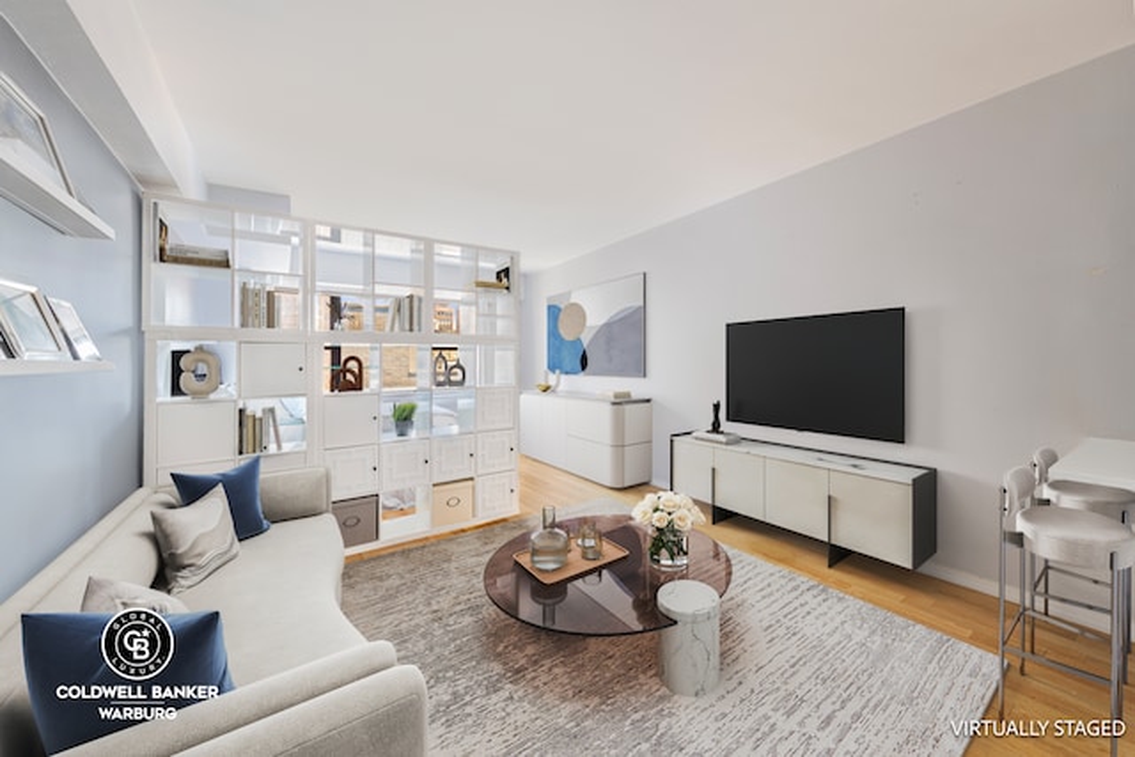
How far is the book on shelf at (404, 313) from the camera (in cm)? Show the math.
Edges: (408, 293), (408, 332)
Real size ~ 28.6 cm
Size in pixels = 332 - 293 = 39 px
Focal length ~ 440 px
Distance from the camera = focal length * real size / size in pixels = 440 * 28.6 / 39 = 322.7 cm
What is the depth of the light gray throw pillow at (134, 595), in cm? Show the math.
Edges: (81, 605), (189, 610)
Real size ~ 30.2 cm
Size in pixels = sqrt((189 - 81)**2 + (610 - 605)**2) = 108 px
Distance from the camera = focal length * real size / size in pixels = 440 * 30.2 / 108 = 123.0 cm
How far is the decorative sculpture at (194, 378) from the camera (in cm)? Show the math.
Edges: (200, 346), (200, 398)
Real size ~ 30.3 cm
Size in pixels = 398 - 346 = 52 px
Distance from the camera = focal length * real size / size in pixels = 440 * 30.3 / 52 = 256.4 cm
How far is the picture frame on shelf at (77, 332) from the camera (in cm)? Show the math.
Edges: (58, 298), (89, 361)
Real size ~ 24.5 cm
Size in pixels = sqrt((89 - 58)**2 + (361 - 298)**2) = 70 px
Distance from the camera = focal length * real size / size in pixels = 440 * 24.5 / 70 = 154.0 cm
